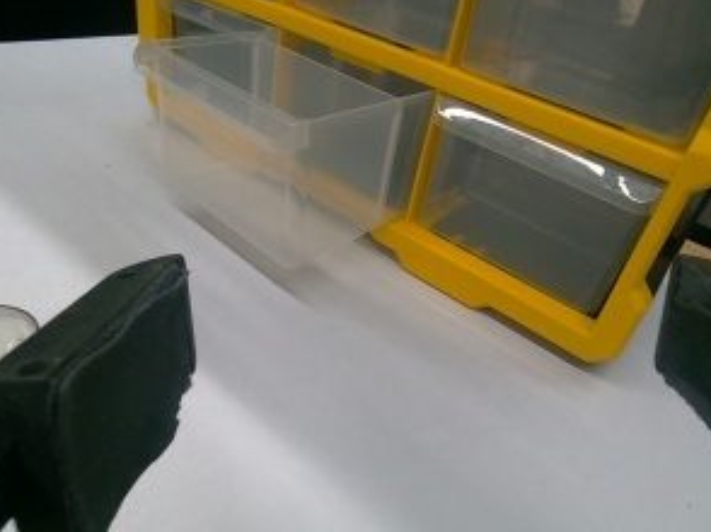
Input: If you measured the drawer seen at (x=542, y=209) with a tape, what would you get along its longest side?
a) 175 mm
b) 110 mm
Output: b
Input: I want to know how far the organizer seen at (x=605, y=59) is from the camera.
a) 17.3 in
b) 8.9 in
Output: b
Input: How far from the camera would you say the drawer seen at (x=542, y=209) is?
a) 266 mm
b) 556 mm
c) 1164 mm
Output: a
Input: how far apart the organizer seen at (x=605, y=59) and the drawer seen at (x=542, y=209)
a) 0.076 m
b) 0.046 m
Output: a
